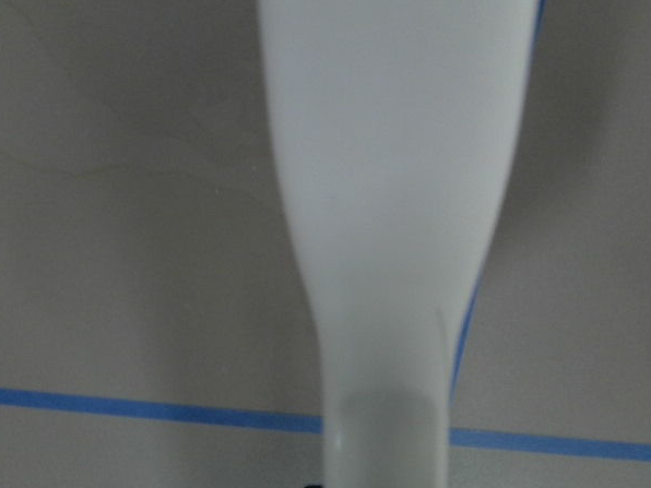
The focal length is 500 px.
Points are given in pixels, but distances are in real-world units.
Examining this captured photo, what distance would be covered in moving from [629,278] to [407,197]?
10.6 centimetres

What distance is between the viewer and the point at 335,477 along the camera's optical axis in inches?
5.85

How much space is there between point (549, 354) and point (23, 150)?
0.216m

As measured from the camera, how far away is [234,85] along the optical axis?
16.6 centimetres

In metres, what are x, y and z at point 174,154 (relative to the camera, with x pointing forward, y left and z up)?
(0.177, 0.053, 0.031)

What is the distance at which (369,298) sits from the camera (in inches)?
5.83

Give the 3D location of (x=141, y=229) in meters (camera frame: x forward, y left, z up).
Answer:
(0.190, 0.070, 0.005)

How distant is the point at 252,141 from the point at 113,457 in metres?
0.176

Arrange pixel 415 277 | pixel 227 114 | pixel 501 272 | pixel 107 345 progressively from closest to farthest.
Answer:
pixel 415 277 < pixel 227 114 < pixel 501 272 < pixel 107 345

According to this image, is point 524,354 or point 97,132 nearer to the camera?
point 97,132

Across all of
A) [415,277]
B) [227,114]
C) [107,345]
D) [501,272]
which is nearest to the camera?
[415,277]

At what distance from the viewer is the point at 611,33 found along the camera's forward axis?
0.503 feet

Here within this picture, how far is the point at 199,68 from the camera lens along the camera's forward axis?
164mm

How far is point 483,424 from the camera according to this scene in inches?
8.86

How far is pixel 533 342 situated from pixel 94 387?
190 millimetres

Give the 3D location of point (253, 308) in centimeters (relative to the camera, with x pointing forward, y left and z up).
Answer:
(20.3, 2.9, -2.6)

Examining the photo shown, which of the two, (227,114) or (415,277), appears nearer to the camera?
(415,277)

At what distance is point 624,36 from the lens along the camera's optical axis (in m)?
0.154

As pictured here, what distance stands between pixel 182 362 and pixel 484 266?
0.431 ft

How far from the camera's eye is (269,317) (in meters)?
0.205

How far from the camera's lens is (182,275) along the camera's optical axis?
0.650ft

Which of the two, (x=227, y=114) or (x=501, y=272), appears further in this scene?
(x=501, y=272)
